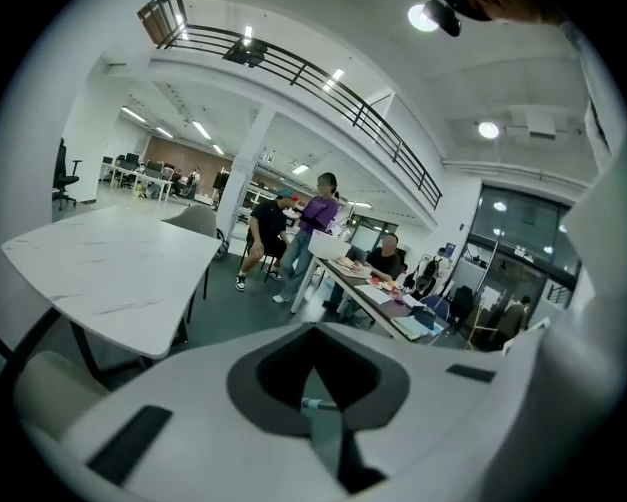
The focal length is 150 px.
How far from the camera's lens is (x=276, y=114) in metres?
1.77

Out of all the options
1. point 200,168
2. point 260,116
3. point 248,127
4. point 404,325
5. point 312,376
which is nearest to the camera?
point 404,325

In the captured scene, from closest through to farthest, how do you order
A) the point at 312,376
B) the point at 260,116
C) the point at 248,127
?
the point at 312,376, the point at 260,116, the point at 248,127

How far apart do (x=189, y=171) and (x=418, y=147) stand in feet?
20.72

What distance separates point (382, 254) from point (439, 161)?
13.763ft

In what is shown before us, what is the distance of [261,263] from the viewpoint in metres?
2.43

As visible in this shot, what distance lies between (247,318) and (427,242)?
513.6 cm

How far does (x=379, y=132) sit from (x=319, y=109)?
141.4 centimetres

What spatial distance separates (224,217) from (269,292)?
1219 millimetres

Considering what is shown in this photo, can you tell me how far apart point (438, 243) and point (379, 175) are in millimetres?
2953

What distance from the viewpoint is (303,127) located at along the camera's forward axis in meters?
1.98

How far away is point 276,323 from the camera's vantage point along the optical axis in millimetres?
1370

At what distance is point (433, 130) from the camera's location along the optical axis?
8.500ft

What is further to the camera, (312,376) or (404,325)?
(312,376)

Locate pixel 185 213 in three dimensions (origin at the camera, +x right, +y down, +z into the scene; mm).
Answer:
(-1063, -308, 1018)

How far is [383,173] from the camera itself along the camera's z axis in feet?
8.96

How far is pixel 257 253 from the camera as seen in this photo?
1.49 meters

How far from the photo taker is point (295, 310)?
1.63m

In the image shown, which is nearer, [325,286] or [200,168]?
[325,286]

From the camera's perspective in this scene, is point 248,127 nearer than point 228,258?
No

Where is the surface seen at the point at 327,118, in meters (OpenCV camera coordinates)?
(0.212, -2.075, 1.896)

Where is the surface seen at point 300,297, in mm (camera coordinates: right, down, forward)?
(-142, 508, 1603)

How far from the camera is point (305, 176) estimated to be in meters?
4.23
